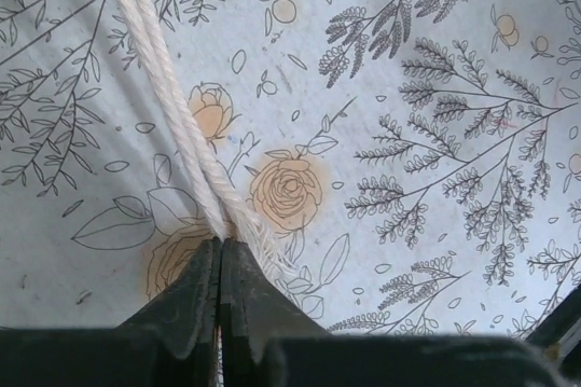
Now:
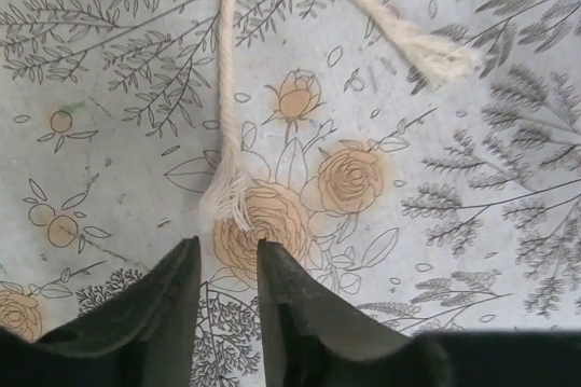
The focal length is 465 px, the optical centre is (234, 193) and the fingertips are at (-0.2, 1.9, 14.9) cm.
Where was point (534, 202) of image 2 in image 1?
[468, 172]
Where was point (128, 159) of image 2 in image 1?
[20, 230]
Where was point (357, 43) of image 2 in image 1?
[259, 43]
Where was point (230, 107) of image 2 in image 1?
[133, 141]
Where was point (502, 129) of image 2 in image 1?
[423, 106]
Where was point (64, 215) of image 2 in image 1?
out of view
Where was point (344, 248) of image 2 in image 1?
[298, 270]
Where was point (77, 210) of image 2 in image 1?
out of view
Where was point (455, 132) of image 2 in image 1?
[379, 118]
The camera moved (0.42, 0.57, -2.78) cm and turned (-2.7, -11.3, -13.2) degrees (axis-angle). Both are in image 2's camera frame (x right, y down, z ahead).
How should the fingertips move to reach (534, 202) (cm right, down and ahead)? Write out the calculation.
In image 1: (468, 172)
Lens distortion: small
Corrected for the turn = (468, 172) rotated by (2.7, 11.3, 13.2) degrees = (598, 219)
Parallax in x = 598 - 534 = 64 px
Pixels from centre = 598 - 234 = 364 px
Depth = (focal length · move right - pixels from centre · move ahead) / parallax = (465 · 0.42 - 364 · (-2.78)) / 64 = (195.3 - (-1011.92)) / 64 = 1207.22 / 64 = 18.9 cm
Right of the camera ≈ 12.4 cm
Down from the camera ≈ 0.3 cm
From the fingertips = (right, down, depth) - fingertips = (12.4, 0.3, 18.9) - (-0.2, 1.9, 14.9) = (12.6, -1.6, 4.0) cm
Between the fingers? no
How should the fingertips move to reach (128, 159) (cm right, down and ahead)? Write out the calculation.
In image 1: (20, 230)
Lens distortion: small
Corrected for the turn = (20, 230) rotated by (2.7, 11.3, 13.2) degrees = (122, 170)
Parallax in y = 170 - 159 = 11 px
Pixels from centre = 170 - 193 = -23 px
Depth = (focal length · move down - pixels from centre · move ahead) / parallax = (465 · 0.57 - (-23) · (-2.78)) / 11 = (265.05 - 63.94) / 11 = 201.11 / 11 = 18.3 cm
Right of the camera = (x - centre x) · depth / focal length = (128 - 234) · 18.3 / 465 = -4.2 cm
Down from the camera = (y - centre y) · depth / focal length = (159 - 193) · 18.3 / 465 = -1.3 cm
From the fingertips = (right, down, depth) - fingertips = (-4.2, -1.3, 18.3) - (-0.2, 1.9, 14.9) = (-4.0, -3.2, 3.4) cm
Between the fingers? no
